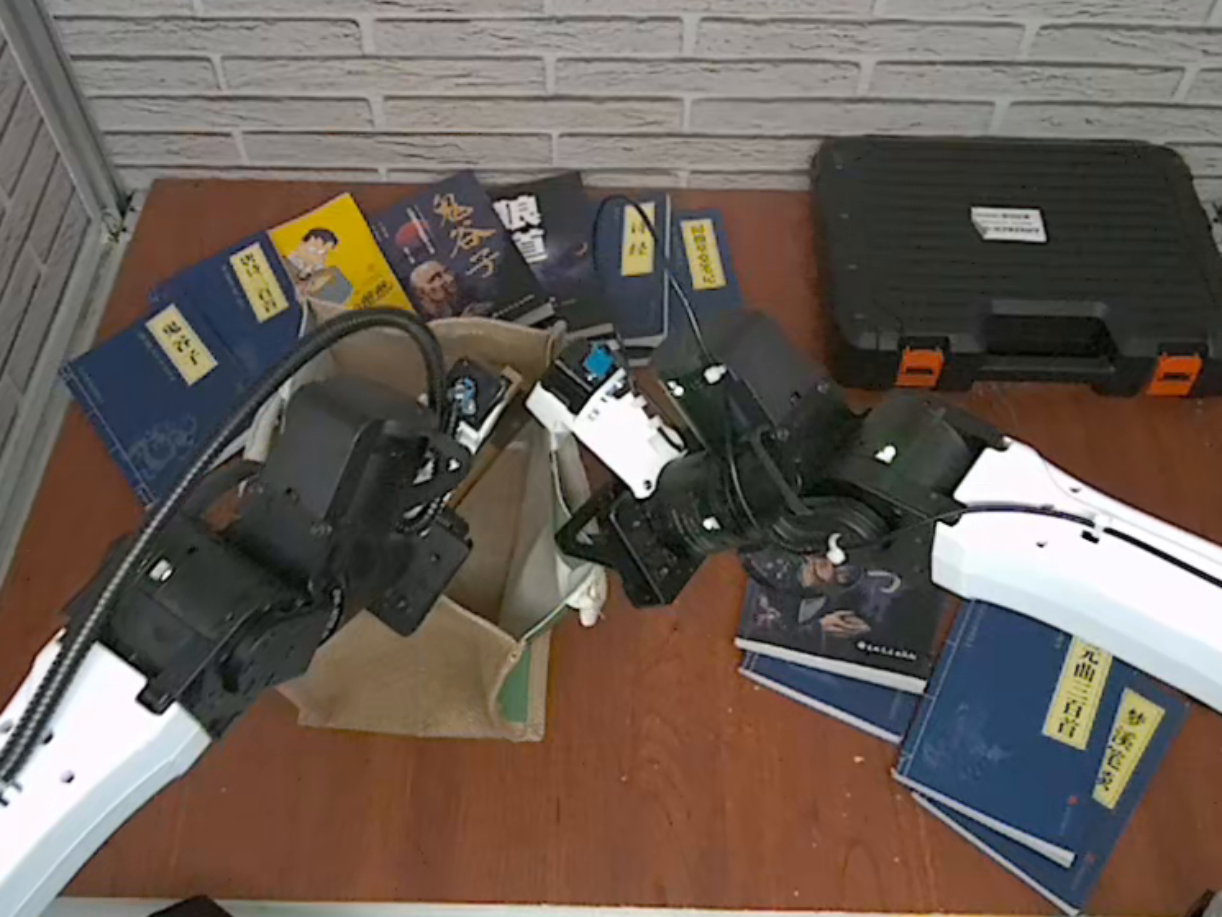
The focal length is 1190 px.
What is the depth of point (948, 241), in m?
1.103
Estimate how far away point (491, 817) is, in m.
0.852
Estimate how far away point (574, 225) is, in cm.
119.2
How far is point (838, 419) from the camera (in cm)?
60.3
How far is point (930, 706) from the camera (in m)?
0.888
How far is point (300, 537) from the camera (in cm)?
52.6
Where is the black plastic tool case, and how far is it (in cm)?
(998, 260), 110.1 cm
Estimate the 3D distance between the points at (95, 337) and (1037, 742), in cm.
89.5
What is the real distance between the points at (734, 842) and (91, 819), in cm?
51.7
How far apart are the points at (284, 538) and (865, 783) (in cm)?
53.1
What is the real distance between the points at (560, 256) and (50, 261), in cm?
50.0
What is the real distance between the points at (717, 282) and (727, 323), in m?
0.568
